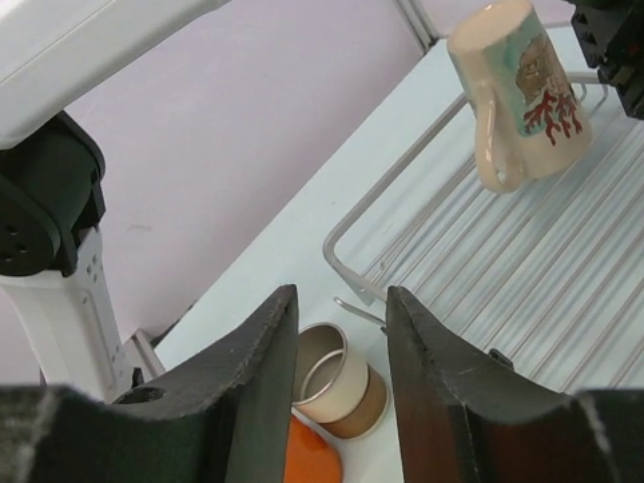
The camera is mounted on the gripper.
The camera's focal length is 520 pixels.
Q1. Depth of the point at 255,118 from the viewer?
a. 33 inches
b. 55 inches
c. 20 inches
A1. a.

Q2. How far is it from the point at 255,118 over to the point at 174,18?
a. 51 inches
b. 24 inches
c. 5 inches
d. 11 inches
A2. b.

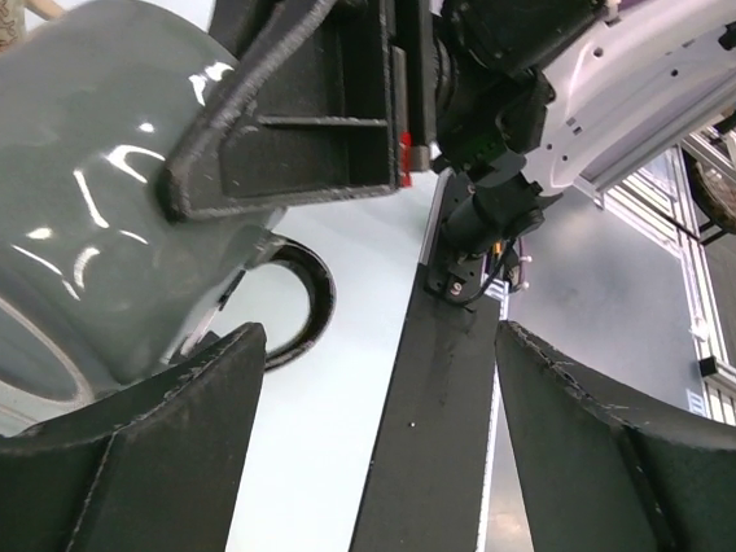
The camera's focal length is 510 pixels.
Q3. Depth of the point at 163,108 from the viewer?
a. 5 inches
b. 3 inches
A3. a.

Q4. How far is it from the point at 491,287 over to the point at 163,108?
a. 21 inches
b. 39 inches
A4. a.

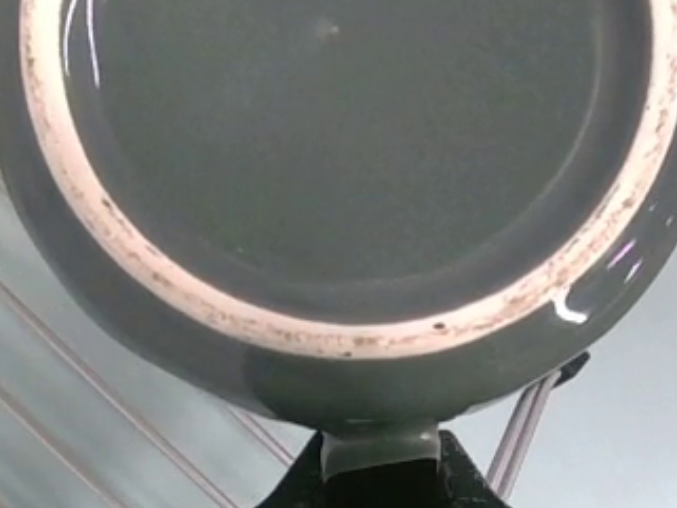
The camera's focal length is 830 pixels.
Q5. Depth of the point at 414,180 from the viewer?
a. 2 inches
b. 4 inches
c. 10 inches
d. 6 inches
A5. b.

